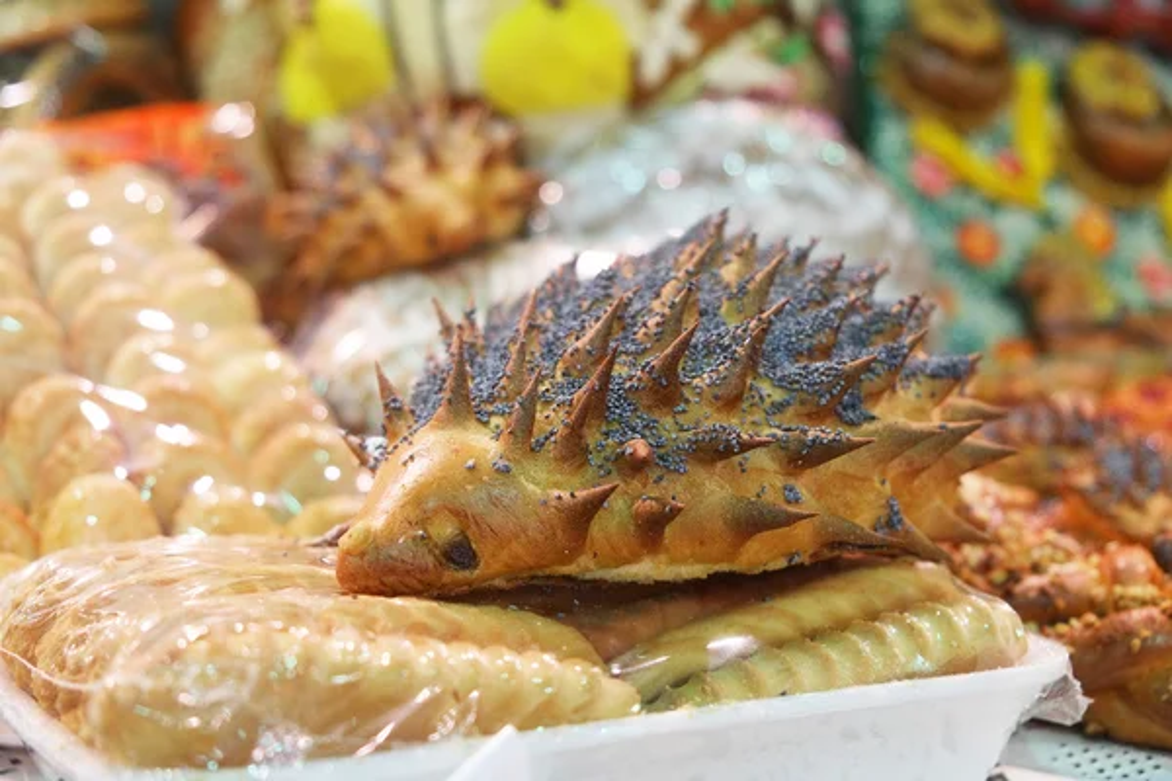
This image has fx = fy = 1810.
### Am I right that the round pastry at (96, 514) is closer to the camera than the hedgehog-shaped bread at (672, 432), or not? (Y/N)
N

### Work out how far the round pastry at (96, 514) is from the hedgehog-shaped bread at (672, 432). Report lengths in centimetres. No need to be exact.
24cm

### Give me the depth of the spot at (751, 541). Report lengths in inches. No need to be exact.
22in

